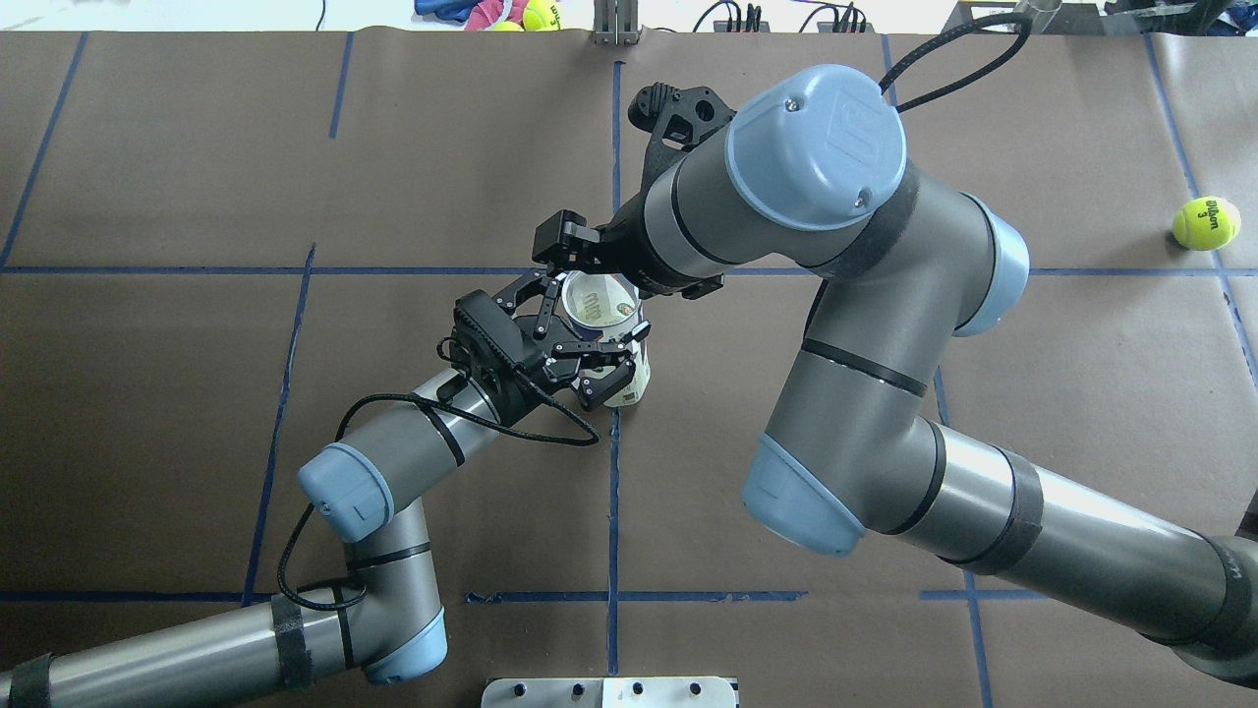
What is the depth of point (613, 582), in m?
0.763
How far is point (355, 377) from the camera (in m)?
0.846
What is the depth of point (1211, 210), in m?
0.872
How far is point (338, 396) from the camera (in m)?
0.832
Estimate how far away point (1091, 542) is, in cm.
40.4
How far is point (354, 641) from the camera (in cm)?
58.6
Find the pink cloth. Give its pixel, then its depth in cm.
(485, 15), 116.3 cm
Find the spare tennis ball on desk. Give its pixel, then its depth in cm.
(539, 15), 111.4 cm
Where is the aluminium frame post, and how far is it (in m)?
(615, 22), 0.992 m
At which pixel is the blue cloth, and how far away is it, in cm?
(460, 11), 117.2 cm
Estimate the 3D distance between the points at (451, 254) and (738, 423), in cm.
42.9
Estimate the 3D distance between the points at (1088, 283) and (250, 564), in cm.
107.6
